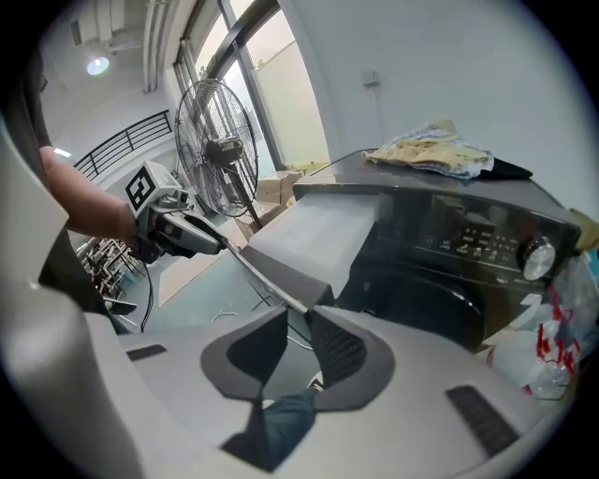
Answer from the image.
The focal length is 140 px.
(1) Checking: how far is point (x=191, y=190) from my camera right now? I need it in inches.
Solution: ~136.5 in
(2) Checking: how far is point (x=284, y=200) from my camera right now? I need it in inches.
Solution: ~52.1 in
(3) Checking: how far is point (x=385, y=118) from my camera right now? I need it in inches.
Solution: ~22.3 in
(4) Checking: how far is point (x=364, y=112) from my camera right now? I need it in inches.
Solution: ~24.1 in
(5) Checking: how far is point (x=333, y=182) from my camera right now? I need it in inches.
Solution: ~9.9 in
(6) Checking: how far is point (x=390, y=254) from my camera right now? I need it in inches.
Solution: ~9.1 in
